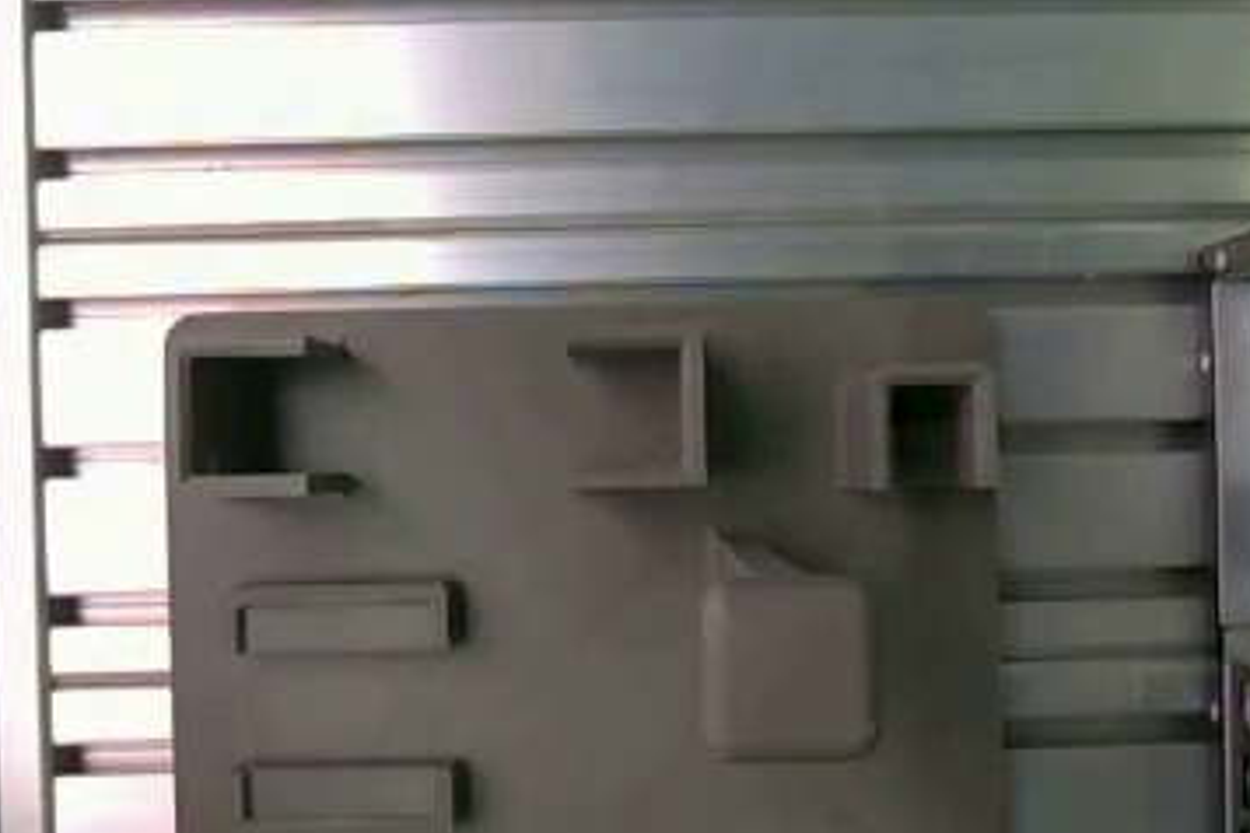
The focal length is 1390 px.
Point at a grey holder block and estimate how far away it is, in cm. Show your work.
Location: (786, 631)
Opposite edges: (705, 647), (870, 647)
Size in the image = 870 - 705 = 165 px
Actual size: about 2.7 cm
Distance = focal length * actual size / size in the image = 1390 * 2.7 / 165 = 22.7 cm
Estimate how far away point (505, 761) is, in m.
0.364
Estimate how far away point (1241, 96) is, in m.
0.374
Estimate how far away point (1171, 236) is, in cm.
37.4
